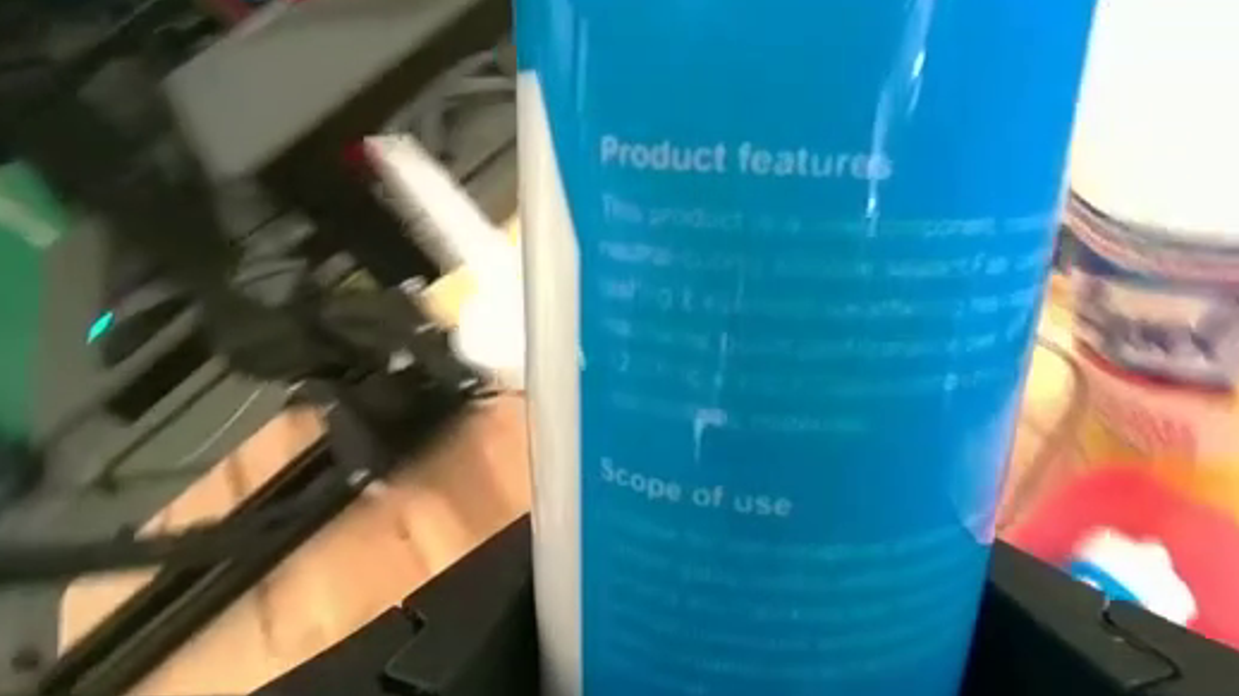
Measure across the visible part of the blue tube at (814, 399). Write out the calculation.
Real size ≈ 4.1 cm
Endpoints: (529, 399), (1017, 399)
Size in pixels = 1017 − 529 = 488 px
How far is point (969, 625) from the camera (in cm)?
7.4
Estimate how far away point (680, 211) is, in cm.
5.5
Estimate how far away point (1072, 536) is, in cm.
30.3
